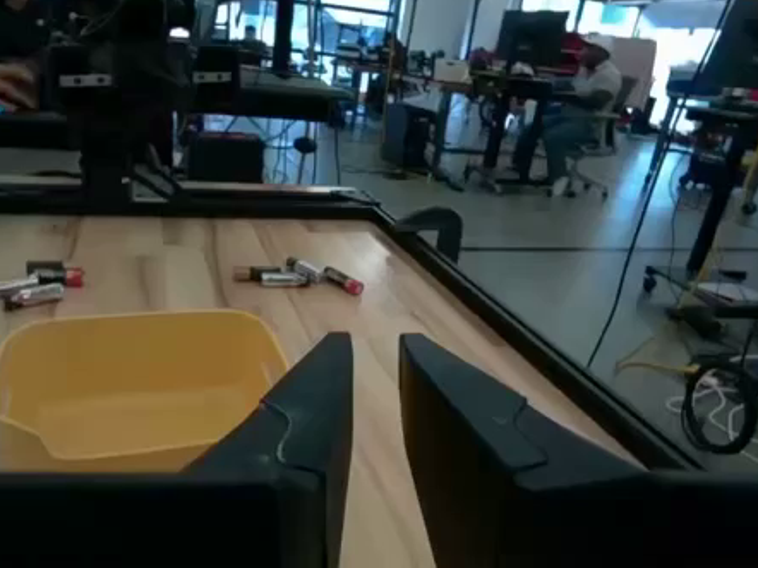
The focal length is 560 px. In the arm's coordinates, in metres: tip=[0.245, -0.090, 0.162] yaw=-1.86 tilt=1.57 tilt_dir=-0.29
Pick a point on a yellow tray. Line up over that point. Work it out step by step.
Yellow tray: pixel (120, 385)
Going straight down, the gripper lands: below the image
Offset right in the image ≈ -0.126 m
Offset up in the image ≈ 0.221 m
Image right, in the arm's axes = (cos(yaw), sin(yaw)) = (cos(-1.86), sin(-1.86)) = (-0.285, -0.958)
Image up, in the arm's axes = (-sin(yaw), cos(yaw)) = (0.958, -0.285)
Move = offset right × image right + offset up × image up = -0.126 × (-0.285, -0.958) + 0.221 × (0.958, -0.285) = (0.248, 0.058) m
Target = tip + move = (0.245, -0.090) + (0.248, 0.058) = (0.493, -0.032) m
Distance to move = √(0.248² + 0.058²) = 0.255 m
Lined up before moving (within 0.02 m)? 0.255 ≥ 0.02, so no
